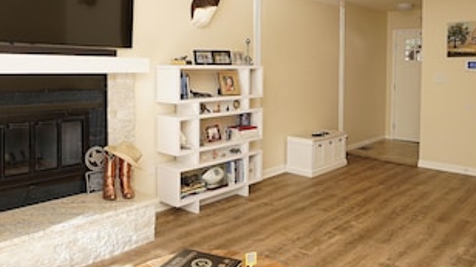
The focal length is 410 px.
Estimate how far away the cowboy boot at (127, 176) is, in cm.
321.9
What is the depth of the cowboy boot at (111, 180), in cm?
315.5
